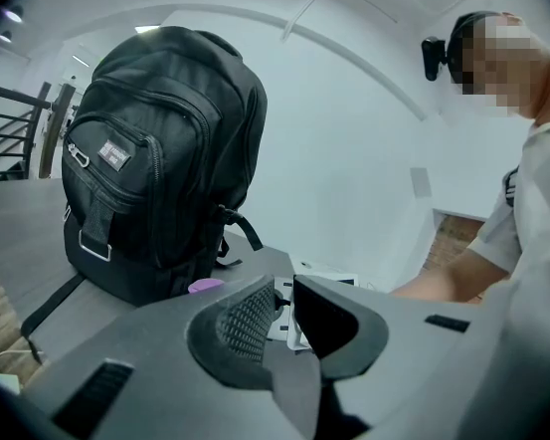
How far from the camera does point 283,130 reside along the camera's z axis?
2.366 feet

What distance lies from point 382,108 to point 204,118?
120.8 centimetres

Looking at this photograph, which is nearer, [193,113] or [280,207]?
[193,113]

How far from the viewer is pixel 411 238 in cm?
91.6

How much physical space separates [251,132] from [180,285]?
29.3 centimetres

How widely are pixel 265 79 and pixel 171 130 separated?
0.874 meters

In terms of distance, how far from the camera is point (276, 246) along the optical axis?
0.866 m

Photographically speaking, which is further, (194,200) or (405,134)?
(405,134)

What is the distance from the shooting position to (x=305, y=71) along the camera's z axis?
2.089 feet

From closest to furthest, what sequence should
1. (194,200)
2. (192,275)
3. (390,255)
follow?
(194,200)
(192,275)
(390,255)

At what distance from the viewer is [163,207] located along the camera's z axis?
0.147 m

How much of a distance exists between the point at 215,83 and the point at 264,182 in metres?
0.653

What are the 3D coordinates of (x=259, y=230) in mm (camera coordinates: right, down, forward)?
(-89, 59, 836)

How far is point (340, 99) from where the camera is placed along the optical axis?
695 millimetres

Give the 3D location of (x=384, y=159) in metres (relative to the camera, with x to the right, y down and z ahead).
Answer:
(0.725, -0.385, 0.801)

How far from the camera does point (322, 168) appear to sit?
2.575ft

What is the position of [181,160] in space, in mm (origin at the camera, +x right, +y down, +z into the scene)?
(-92, -56, 127)

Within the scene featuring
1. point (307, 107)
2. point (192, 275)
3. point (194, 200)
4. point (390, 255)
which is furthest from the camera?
point (390, 255)

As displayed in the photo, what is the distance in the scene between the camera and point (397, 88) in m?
0.643

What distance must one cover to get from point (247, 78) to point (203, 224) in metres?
0.230

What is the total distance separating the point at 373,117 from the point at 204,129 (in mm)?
1103

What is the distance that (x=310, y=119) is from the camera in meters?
0.716

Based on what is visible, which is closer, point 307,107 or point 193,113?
point 193,113
